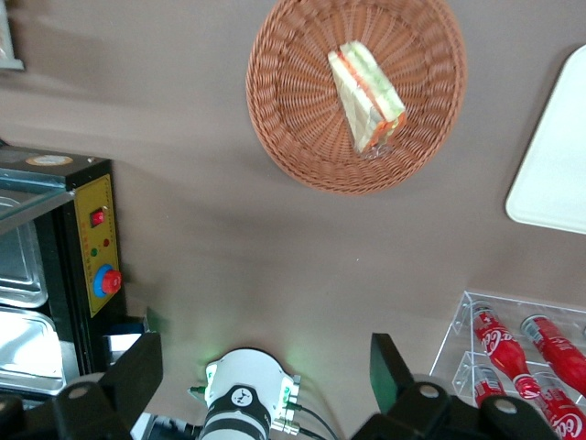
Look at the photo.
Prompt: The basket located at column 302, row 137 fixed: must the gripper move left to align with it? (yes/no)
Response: no

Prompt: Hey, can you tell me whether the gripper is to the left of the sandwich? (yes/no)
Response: yes

